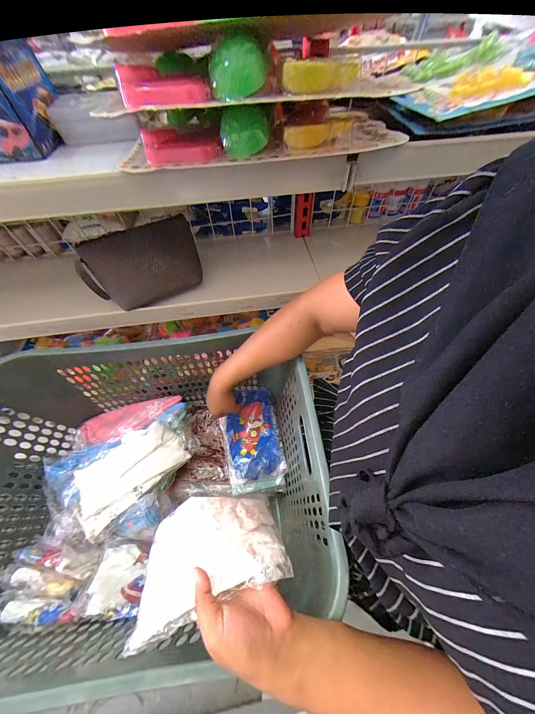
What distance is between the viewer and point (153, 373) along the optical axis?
528mm

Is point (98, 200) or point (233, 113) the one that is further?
point (98, 200)

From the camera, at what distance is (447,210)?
6.94 inches

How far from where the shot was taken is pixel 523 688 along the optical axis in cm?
14.8

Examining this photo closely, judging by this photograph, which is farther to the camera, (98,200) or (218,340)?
(218,340)

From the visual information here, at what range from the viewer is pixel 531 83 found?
0.29 m

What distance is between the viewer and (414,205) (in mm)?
630

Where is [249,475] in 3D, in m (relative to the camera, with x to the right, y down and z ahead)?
(-0.039, 0.250, 0.506)

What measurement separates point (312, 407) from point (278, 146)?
1.158ft

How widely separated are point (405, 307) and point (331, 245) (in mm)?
552

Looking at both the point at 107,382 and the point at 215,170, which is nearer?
the point at 215,170

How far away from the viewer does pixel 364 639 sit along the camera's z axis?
0.733 feet

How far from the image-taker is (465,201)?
17.3cm

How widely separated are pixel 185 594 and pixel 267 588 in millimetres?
84

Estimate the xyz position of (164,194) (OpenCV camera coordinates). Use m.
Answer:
(-0.134, -0.211, 0.311)

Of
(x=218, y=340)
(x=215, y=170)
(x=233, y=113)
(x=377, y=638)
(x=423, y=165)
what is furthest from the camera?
(x=218, y=340)

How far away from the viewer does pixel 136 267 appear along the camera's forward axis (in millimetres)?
441

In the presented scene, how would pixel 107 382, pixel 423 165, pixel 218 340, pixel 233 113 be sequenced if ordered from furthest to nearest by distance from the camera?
pixel 107 382
pixel 218 340
pixel 423 165
pixel 233 113

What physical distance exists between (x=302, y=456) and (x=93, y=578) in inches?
15.37

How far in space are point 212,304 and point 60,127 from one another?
336 mm

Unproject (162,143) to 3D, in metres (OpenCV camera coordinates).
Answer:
(-0.124, -0.253, 0.284)

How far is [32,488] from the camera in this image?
468mm
